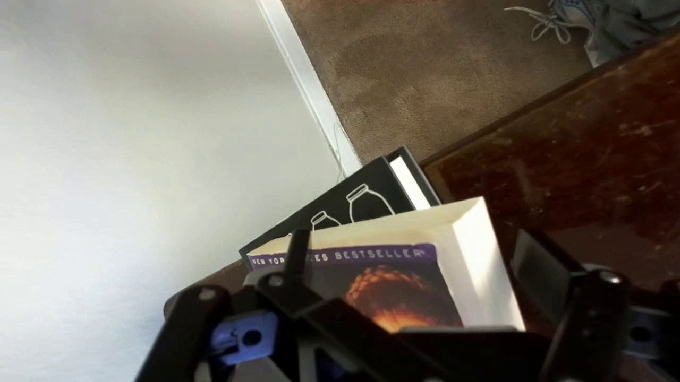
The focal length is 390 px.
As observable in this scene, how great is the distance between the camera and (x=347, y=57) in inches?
45.05

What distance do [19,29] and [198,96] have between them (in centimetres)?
32.5

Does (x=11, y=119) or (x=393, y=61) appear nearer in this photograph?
(x=11, y=119)

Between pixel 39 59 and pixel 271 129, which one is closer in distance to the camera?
pixel 39 59

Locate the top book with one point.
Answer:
(404, 284)

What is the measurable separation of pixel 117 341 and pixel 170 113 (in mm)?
460

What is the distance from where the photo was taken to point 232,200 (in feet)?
2.885

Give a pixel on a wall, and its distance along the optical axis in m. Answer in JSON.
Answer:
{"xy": [149, 133], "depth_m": 0.788}

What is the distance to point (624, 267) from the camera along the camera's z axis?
16.8 cm

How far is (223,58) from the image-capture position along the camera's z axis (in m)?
0.999

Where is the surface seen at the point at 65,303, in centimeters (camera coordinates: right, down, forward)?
(-42.7, 16.9, 59.9)

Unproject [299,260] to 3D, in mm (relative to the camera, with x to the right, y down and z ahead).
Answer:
(-15, 22, 130)

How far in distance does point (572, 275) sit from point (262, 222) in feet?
2.748

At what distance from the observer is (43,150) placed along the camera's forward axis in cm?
64.6

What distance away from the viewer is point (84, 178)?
2.221ft

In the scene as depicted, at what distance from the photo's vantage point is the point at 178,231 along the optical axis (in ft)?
2.509

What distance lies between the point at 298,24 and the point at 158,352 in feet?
4.131

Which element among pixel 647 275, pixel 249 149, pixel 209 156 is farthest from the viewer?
pixel 249 149

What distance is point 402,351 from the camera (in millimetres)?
77
